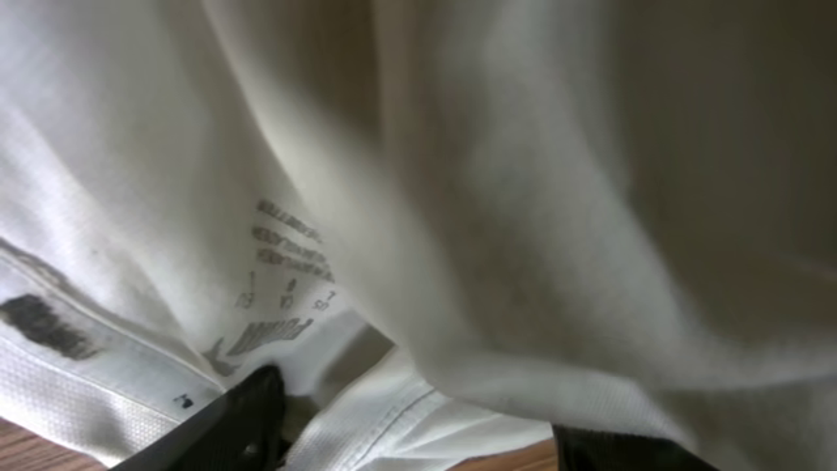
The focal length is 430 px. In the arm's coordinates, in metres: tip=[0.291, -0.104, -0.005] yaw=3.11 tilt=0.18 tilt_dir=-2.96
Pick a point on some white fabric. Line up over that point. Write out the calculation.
White fabric: at (649, 275)
Going straight down, the gripper lands at: (415, 386)
Gap right in the image ≈ 0.035 m
Gap up in the image ≈ 0.036 m
Image right, in the arm's axes = (cos(yaw), sin(yaw)) = (cos(3.11), sin(3.11)) = (-1.000, 0.032)
Image up, in the arm's axes = (-sin(yaw), cos(yaw)) = (-0.032, -1.000)
Move = gap right × image right + gap up × image up = 0.035 × (-1.000, 0.032) + 0.036 × (-0.032, -1.000) = (-0.036, -0.035) m
Target = tip + move = (0.291, -0.104) + (-0.036, -0.035) = (0.255, -0.139) m
Length of the move = √((-0.036)² + (-0.035)²) = 0.050 m
Already lined up (within 0.02 m)? 0.050 ≥ 0.02, so no
